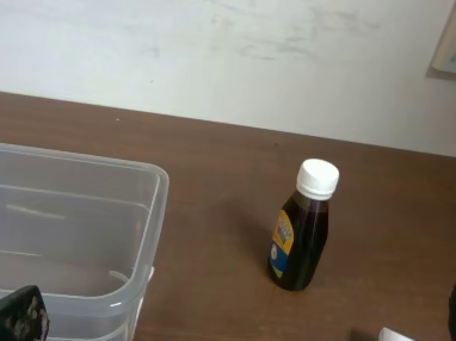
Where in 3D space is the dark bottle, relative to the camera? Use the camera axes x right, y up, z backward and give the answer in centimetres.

(5.4, -5.0, -30.8)

